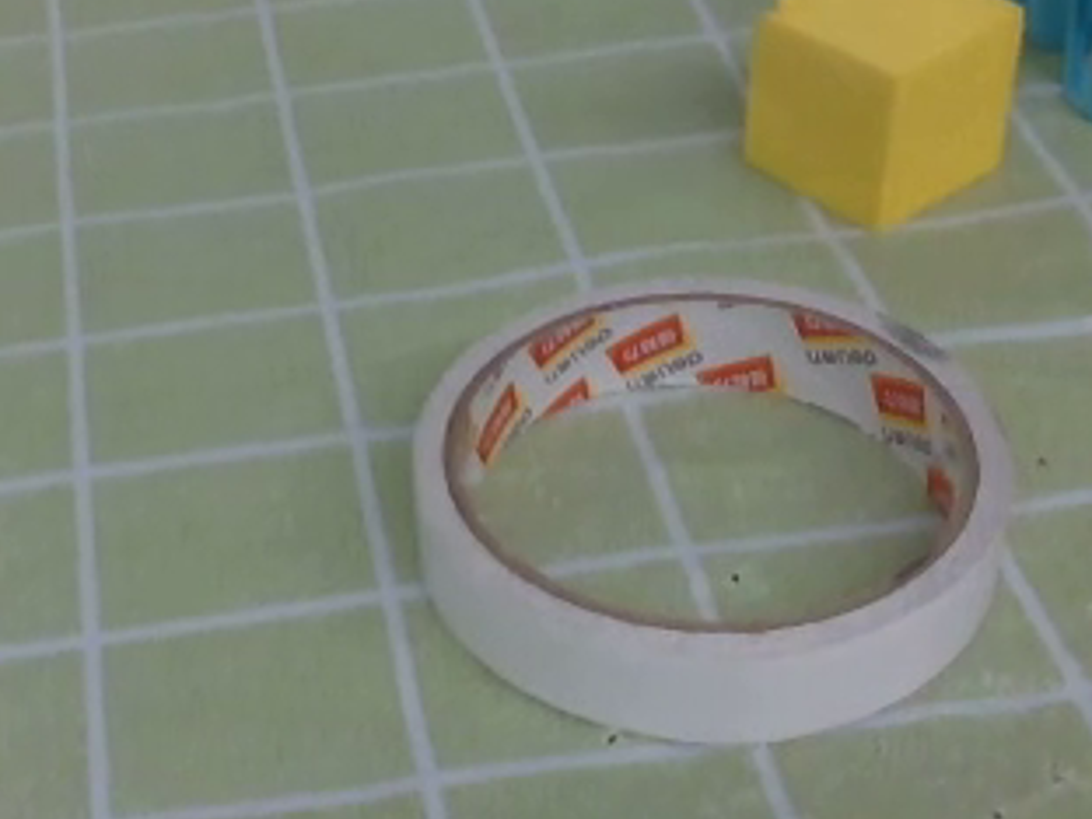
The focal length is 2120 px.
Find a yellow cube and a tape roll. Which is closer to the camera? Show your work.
Yellow cube: pixel (887, 82), depth ≈ 39.0 cm
Tape roll: pixel (712, 512), depth ≈ 35.3 cm
Comparison: 35.3 < 39.0
Closer: tape roll
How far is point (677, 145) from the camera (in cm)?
44.1
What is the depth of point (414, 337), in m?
0.397
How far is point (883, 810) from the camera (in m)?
0.302
